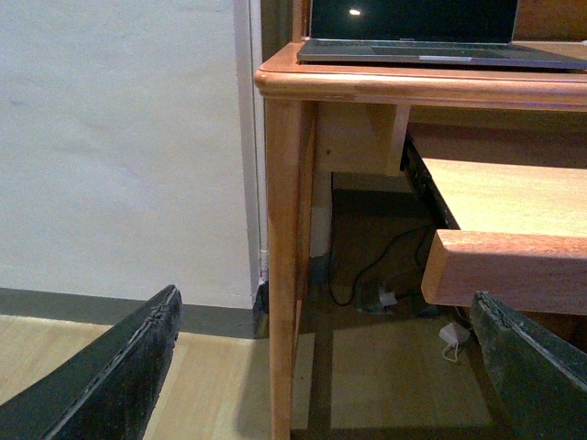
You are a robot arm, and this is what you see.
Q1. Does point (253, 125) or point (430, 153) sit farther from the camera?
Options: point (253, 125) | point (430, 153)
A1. point (253, 125)

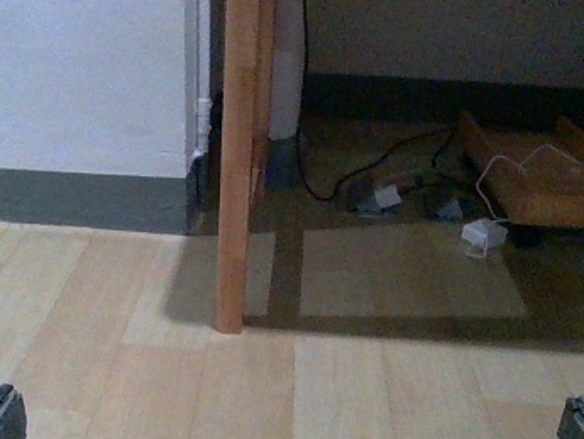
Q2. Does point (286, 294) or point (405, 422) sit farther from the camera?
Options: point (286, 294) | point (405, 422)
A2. point (286, 294)

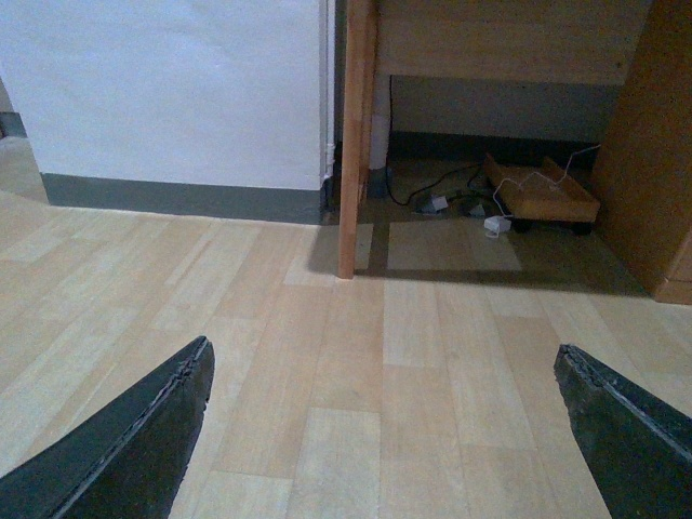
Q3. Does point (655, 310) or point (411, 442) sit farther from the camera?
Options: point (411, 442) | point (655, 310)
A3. point (655, 310)

